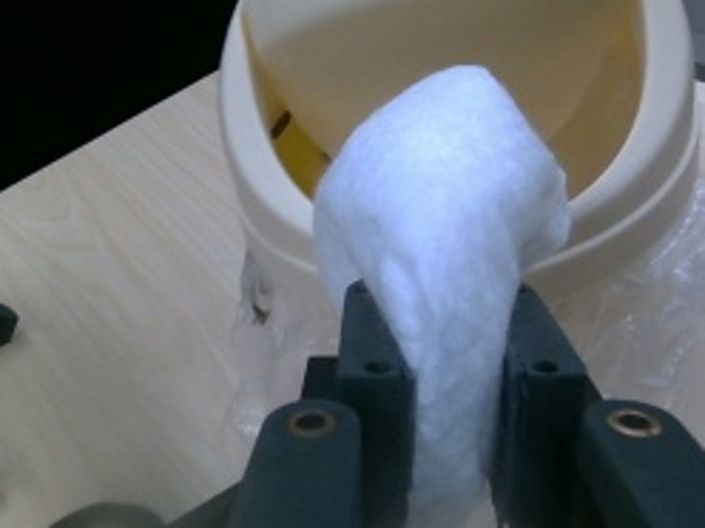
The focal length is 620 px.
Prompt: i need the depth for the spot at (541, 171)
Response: 9.6cm

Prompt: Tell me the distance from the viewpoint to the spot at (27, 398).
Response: 31.7cm

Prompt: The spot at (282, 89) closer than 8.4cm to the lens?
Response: Nope

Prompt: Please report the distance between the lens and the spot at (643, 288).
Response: 14.8cm

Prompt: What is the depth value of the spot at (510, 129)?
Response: 9.8cm

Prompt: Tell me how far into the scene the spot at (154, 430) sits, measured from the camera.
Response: 29.0cm

